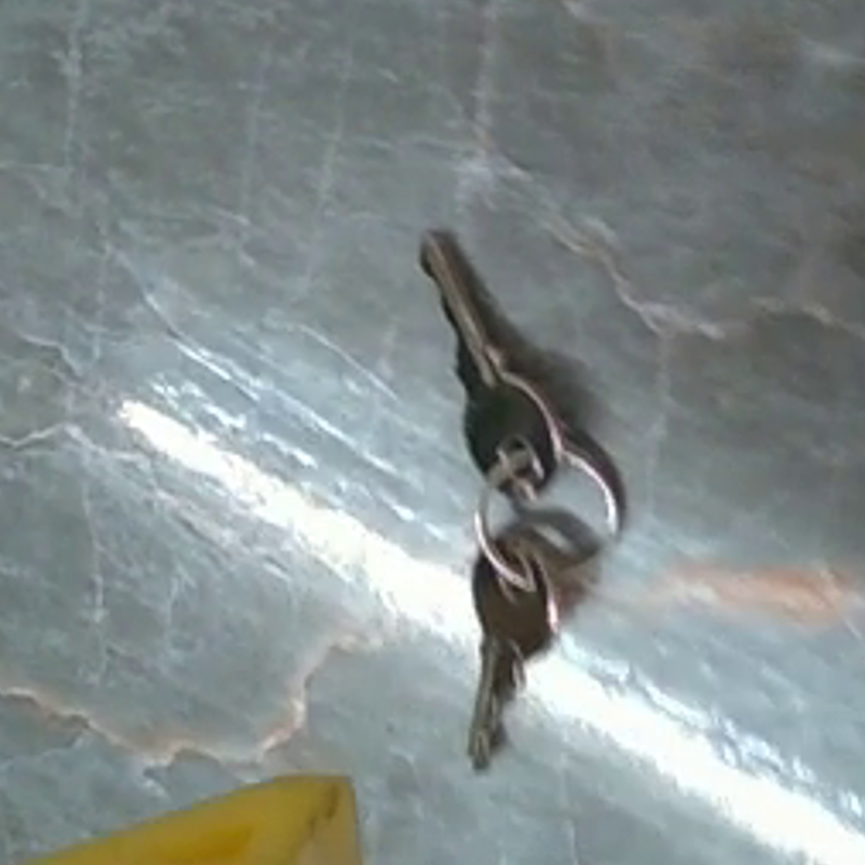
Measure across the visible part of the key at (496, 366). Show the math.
Actual span ≈ 2.4 cm
Opposite edges: (474, 279), (529, 494)
Span in pixels = √((529 − 474)² + (494 − 279)²) = 222 px
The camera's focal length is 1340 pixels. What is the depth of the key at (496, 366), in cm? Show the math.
Distance from the camera = focal length × actual span / span in pixels = 1340 × 2.4 / 222 = 14.5 cm
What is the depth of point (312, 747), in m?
0.16
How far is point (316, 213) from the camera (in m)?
0.15
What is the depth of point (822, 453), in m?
0.14
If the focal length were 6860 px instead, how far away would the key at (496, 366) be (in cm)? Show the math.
Distance from the camera = focal length × actual span / span in pixels = 6860 × 2.4 / 222 = 74.2 cm
